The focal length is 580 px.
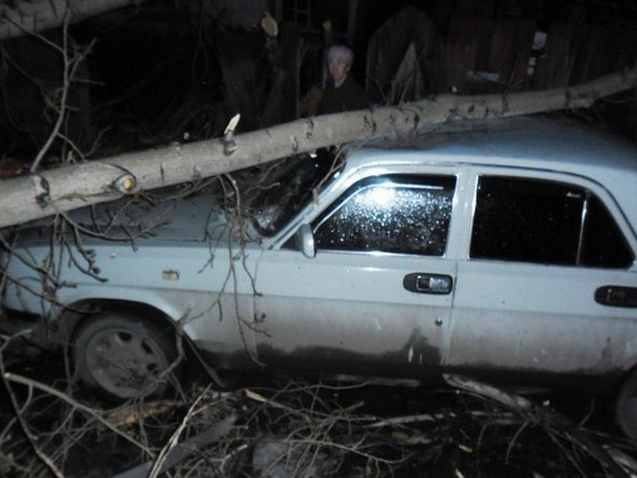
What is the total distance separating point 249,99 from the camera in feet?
25.1

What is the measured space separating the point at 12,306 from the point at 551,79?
21.1 feet

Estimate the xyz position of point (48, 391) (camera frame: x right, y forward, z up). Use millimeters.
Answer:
(-1268, 2711, -714)

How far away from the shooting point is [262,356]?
11.3ft

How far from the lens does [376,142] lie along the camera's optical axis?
3467 mm

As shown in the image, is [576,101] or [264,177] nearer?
[264,177]

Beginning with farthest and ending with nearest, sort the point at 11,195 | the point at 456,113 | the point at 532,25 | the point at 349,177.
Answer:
1. the point at 532,25
2. the point at 456,113
3. the point at 349,177
4. the point at 11,195

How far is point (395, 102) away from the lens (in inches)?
246

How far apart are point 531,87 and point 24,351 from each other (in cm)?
629

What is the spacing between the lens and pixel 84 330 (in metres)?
3.42

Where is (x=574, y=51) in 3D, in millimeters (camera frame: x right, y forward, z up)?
(3100, 7000, 2270)

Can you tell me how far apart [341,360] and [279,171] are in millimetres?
1313

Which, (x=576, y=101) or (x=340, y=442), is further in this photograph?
(x=576, y=101)

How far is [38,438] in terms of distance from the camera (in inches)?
130

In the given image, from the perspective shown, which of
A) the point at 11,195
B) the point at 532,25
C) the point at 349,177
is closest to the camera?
the point at 11,195

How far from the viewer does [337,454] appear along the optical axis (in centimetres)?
324

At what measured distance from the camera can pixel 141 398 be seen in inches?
124

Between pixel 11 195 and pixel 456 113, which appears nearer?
pixel 11 195

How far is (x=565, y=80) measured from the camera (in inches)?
280

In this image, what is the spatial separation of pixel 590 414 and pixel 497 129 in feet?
5.96

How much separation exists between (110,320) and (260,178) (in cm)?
125

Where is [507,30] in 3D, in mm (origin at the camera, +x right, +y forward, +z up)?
(2274, 6953, 2510)

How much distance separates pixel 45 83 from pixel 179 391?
4238 millimetres
